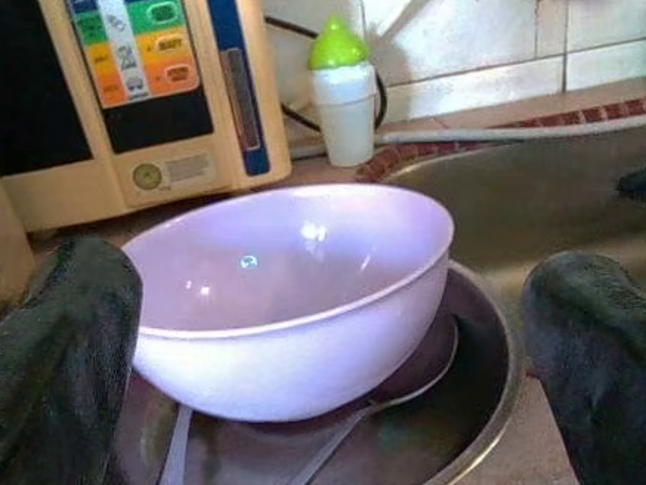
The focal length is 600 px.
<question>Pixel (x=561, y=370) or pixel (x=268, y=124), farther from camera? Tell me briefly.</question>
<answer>From the camera's viewpoint, the farther of pixel (x=561, y=370) and pixel (x=268, y=124) is pixel (x=268, y=124).</answer>
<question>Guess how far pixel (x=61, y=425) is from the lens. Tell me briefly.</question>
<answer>The range from the camera to pixel (x=61, y=425) is 6.5 centimetres.</answer>
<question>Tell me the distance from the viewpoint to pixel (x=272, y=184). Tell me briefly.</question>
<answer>Pixel (x=272, y=184) is at a depth of 48.3 centimetres.</answer>
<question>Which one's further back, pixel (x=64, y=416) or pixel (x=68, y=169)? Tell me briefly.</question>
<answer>Looking at pixel (x=64, y=416) and pixel (x=68, y=169), the one further back is pixel (x=68, y=169).</answer>
